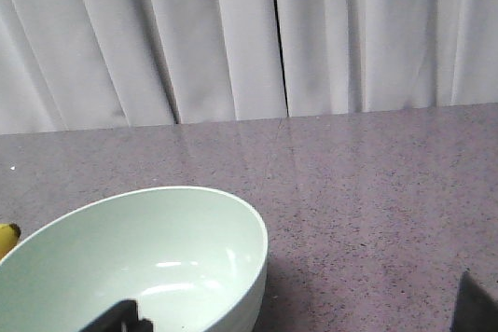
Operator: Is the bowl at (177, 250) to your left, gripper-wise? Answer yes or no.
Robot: Yes
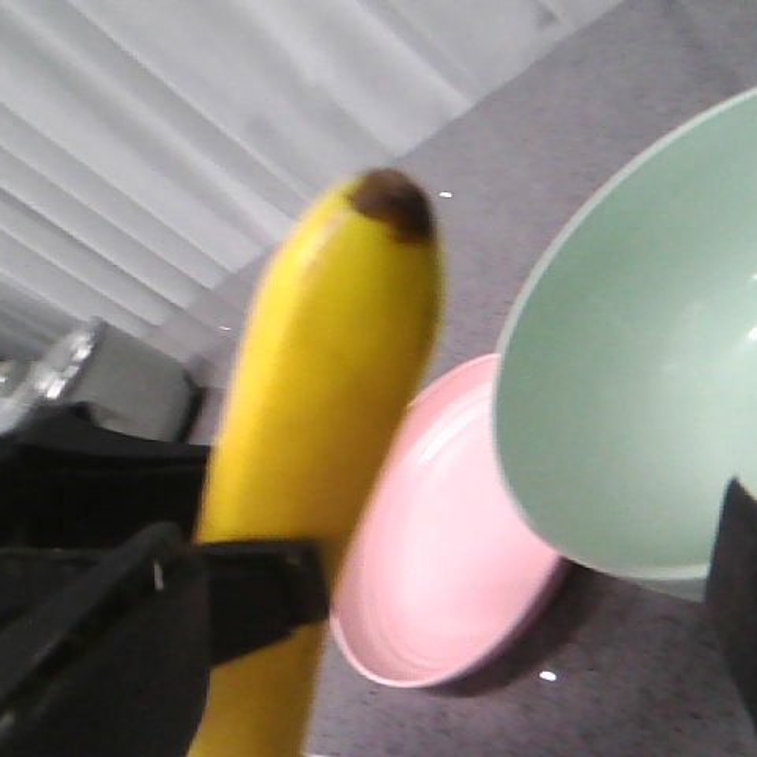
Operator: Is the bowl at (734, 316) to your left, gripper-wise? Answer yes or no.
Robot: No
